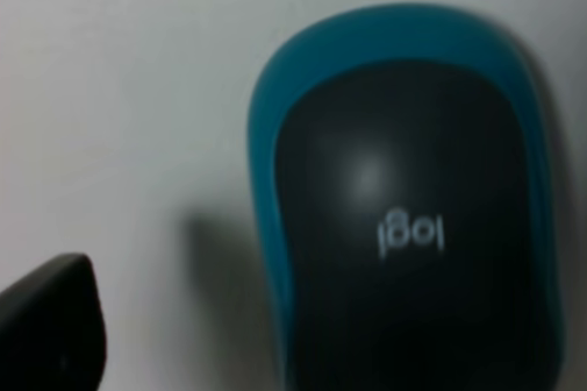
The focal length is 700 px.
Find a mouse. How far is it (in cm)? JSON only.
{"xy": [399, 149], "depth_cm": 11.5}
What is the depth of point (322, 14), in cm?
14.6
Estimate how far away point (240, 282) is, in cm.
16.1
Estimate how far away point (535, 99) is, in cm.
13.0
